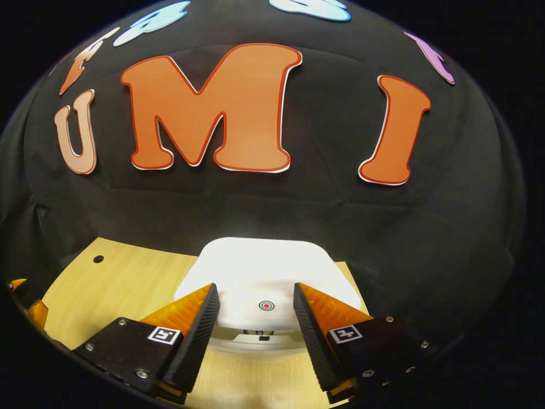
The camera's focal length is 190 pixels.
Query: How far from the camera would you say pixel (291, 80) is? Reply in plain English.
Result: Looking through the camera, pixel (291, 80) is about 0.24m away.
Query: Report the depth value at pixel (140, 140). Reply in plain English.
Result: From the viewpoint of this photo, pixel (140, 140) is 0.28m away.
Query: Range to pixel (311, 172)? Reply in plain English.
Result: From where the picture was taken, pixel (311, 172) is about 0.36m away.
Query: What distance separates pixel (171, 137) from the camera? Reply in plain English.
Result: From the viewpoint of this photo, pixel (171, 137) is 0.29m away.
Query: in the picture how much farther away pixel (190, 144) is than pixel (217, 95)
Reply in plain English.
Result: Along the depth axis, pixel (190, 144) lies beyond pixel (217, 95) by 0.06m.
